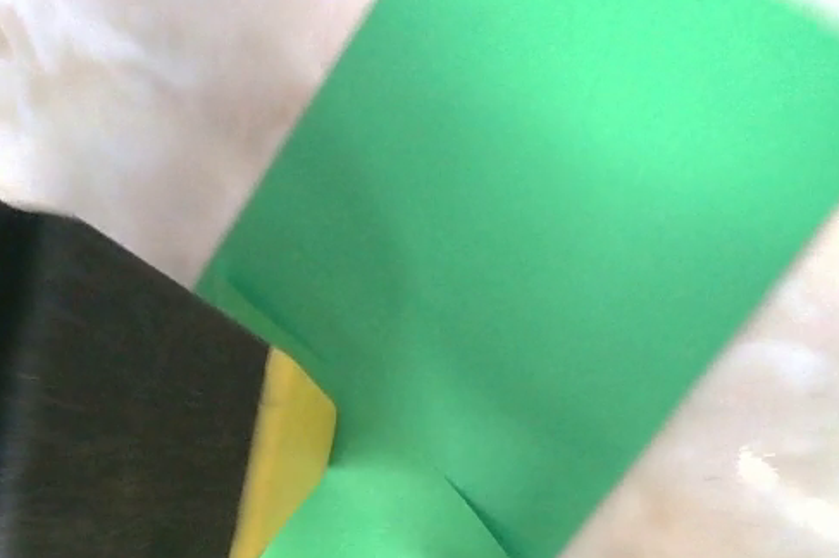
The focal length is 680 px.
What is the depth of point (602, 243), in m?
0.12
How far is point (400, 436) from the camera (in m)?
0.13
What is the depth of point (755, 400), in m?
0.12
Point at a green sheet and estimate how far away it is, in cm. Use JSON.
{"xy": [565, 155], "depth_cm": 12.3}
